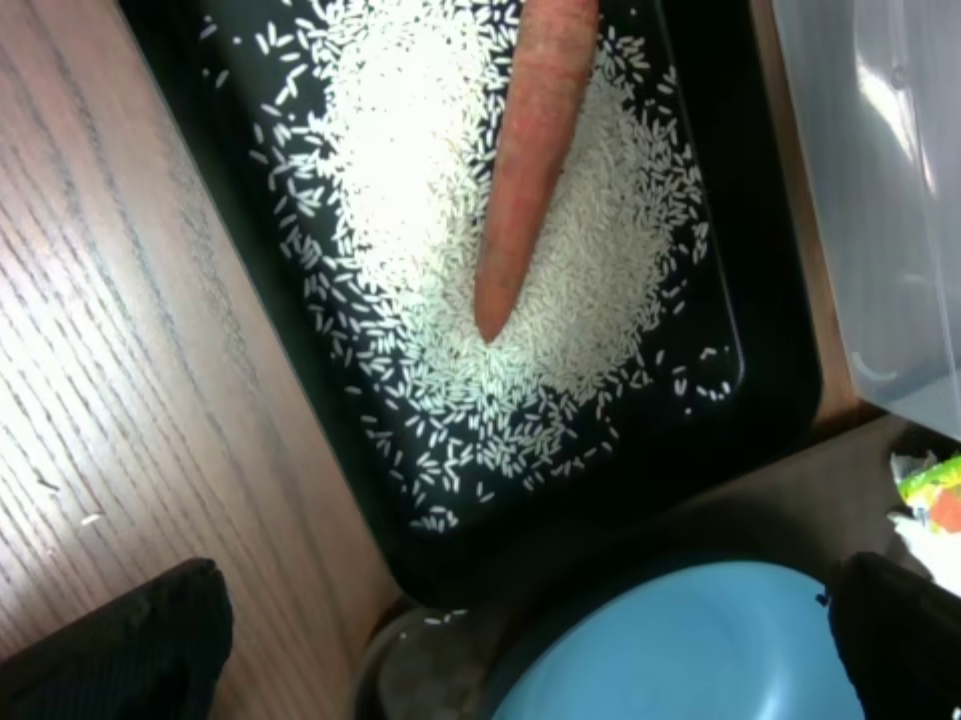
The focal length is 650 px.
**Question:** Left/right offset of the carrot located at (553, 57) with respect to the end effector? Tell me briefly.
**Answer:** 0.4 in right.

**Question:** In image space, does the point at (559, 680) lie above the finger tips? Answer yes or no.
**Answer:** No.

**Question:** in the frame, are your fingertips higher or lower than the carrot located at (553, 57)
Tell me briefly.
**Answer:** The fingertips are lower in the frame.

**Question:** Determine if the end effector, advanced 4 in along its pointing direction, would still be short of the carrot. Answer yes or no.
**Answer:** yes

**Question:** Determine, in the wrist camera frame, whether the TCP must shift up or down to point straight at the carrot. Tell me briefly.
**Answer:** Should be up.

